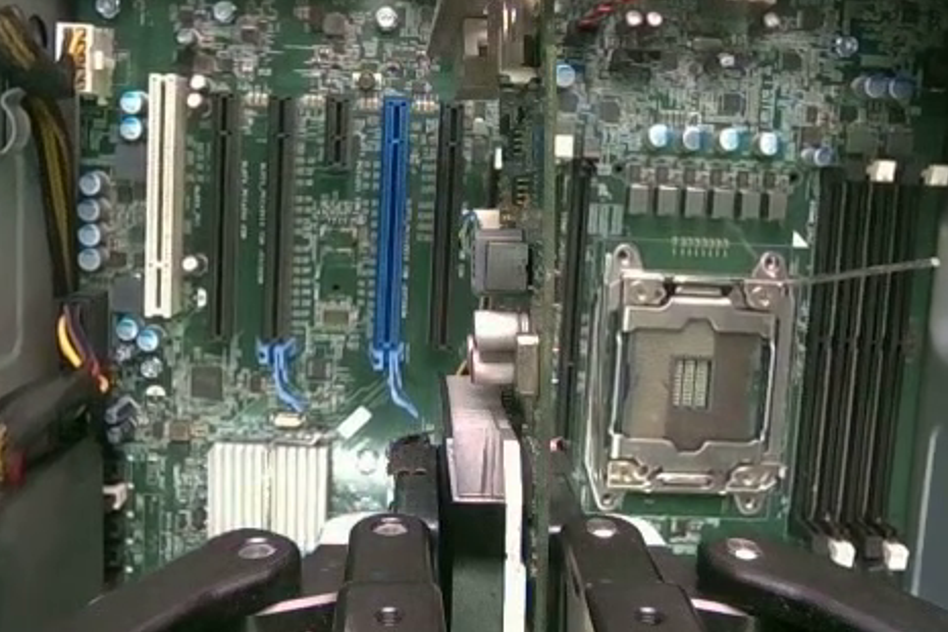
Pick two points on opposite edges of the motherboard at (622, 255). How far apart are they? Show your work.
Real span ≈ 31.7 cm
Endpoints: (82, 274), (928, 245)
Span in the image = √((928 − 82)² + (274 − 245)²) = 846 px
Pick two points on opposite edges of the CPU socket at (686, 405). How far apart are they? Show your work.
Real span ≈ 8.3 cm
Endpoints: (682, 494), (694, 276)
Span in the image = √((694 − 682)² + (494 − 276)²) = 218 px
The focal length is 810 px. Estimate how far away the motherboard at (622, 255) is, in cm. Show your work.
Distance = focal length × real span ÷ span in the image = 810 × 31.7 ÷ 846 = 30.4 cm
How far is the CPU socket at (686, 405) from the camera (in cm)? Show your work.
Distance = focal length × real span ÷ span in the image = 810 × 8.3 ÷ 218 = 30.8 cm
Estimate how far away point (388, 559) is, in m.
0.099
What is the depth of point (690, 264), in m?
0.300
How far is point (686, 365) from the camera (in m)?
0.301
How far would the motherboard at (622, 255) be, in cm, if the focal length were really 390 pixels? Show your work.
Distance = focal length × real span ÷ span in the image = 390 × 31.7 ÷ 846 = 14.6 cm
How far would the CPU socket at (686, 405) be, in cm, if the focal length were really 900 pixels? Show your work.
Distance = focal length × real span ÷ span in the image = 900 × 8.3 ÷ 218 = 34.3 cm
